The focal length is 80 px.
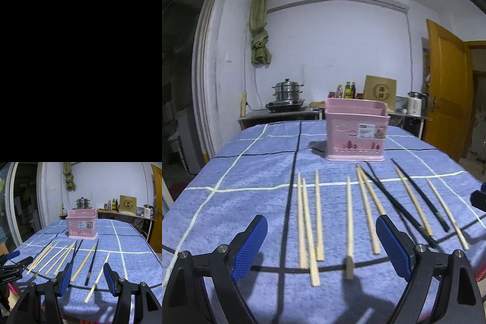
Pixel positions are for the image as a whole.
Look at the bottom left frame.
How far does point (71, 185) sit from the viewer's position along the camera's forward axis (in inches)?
55.17

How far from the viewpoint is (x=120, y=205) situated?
1012 mm

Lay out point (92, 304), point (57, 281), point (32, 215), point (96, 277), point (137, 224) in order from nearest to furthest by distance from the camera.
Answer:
point (57, 281) → point (92, 304) → point (96, 277) → point (137, 224) → point (32, 215)

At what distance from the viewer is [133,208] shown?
3.037ft

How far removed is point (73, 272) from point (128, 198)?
127.2 cm

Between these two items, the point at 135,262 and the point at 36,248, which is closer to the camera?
the point at 135,262

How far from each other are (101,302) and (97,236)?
0.315m

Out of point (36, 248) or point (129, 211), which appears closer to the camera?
point (36, 248)

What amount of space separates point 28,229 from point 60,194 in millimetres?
2632

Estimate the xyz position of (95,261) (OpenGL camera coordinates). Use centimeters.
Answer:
(4.6, -5.8, -23.4)

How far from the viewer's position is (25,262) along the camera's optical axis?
0.144 metres

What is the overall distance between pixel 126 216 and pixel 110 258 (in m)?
1.527

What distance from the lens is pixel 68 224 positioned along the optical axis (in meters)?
0.375

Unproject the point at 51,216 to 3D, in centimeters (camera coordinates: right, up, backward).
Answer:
(-54.3, 48.7, -127.7)

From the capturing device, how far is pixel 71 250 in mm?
298

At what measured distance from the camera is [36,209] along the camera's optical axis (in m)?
1.569

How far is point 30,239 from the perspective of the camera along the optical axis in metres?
0.460
